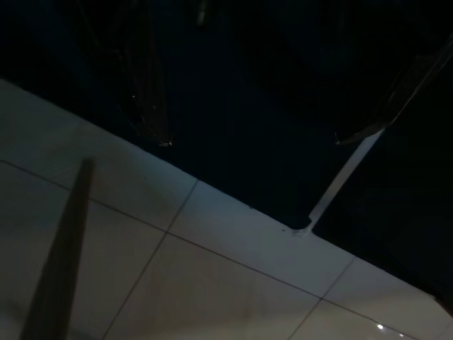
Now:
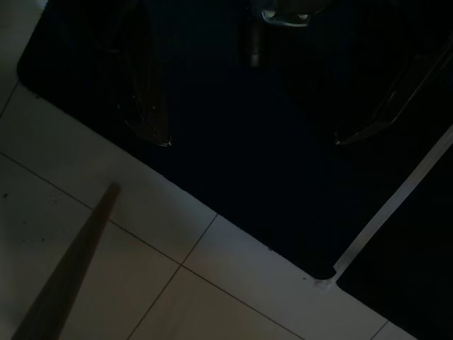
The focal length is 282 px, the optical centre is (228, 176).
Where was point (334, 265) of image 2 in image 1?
[309, 215]
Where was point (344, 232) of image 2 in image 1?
[317, 185]
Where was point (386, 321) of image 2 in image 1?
[354, 258]
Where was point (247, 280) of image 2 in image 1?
[231, 239]
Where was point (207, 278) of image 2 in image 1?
[193, 241]
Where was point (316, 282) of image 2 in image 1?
[293, 232]
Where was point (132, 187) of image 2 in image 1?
[107, 161]
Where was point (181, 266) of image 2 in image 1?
[167, 233]
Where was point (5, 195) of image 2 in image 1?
out of view
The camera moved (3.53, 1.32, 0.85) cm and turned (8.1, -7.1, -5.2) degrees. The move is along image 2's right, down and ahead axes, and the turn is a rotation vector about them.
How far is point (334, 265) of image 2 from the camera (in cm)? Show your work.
Match in image 1: (309, 215)
Lens distortion: small
Corrected for the turn = (309, 215) rotated by (-8.1, 7.1, 5.2) degrees = (346, 269)
Parallax in x = 346 − 334 = 12 px
Pixels from centre = 346 − 228 = 118 px
Depth = (focal length × move right − pixels from centre × move ahead) ÷ parallax = (282 × 3.53 − 118 × 0.85) ÷ 12 = (995.46 − 100.3) ÷ 12 = 895.16 ÷ 12 = 74.6 cm
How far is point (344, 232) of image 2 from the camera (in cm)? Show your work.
Match in image 1: (317, 185)
Lens distortion: small
Corrected for the turn = (317, 185) rotated by (-8.1, 7.1, 5.2) degrees = (356, 237)
Parallax in x = 356 − 344 = 12 px
Pixels from centre = 356 − 228 = 128 px
Depth = (focal length × move right − pixels from centre × move ahead) ÷ parallax = (282 × 3.53 − 128 × 0.85) ÷ 12 = (995.46 − 108.8) ÷ 12 = 886.66 ÷ 12 = 73.9 cm
